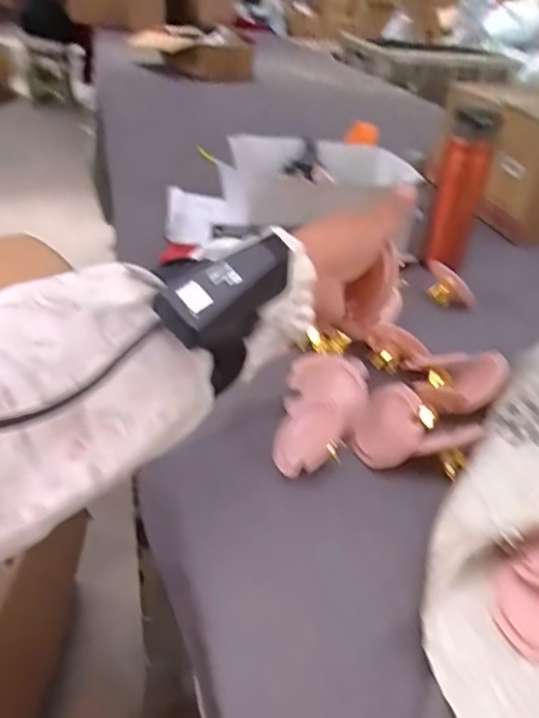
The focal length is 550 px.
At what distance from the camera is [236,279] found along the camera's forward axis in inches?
10.35

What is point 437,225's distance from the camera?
815 mm

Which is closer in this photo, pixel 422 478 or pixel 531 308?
pixel 422 478

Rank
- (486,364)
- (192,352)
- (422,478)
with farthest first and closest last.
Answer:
(486,364) → (422,478) → (192,352)

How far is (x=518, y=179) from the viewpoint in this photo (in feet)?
3.174

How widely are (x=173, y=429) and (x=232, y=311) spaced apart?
7.5cm

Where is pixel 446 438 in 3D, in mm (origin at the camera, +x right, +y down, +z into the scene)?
(155, 70, 483)

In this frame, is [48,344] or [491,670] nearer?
[48,344]

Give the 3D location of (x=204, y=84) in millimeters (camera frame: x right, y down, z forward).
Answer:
(-278, -1170, 2358)

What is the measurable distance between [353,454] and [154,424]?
26.7cm

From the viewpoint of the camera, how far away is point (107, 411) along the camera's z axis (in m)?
0.258

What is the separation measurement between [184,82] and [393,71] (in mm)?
999

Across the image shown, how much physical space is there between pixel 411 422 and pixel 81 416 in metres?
0.317

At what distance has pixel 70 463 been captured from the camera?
0.798 feet

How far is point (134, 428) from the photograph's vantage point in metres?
0.265

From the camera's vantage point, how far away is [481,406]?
540 millimetres

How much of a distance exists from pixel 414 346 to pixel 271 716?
391 millimetres

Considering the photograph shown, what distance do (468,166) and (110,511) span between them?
86.0cm

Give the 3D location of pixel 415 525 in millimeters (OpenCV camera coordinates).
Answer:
(117, 133, 442)

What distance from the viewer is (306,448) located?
47.1 cm

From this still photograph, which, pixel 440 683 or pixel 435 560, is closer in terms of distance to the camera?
pixel 440 683

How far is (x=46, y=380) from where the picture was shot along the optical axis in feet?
0.761

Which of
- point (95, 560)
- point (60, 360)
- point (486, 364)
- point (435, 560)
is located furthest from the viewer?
point (95, 560)
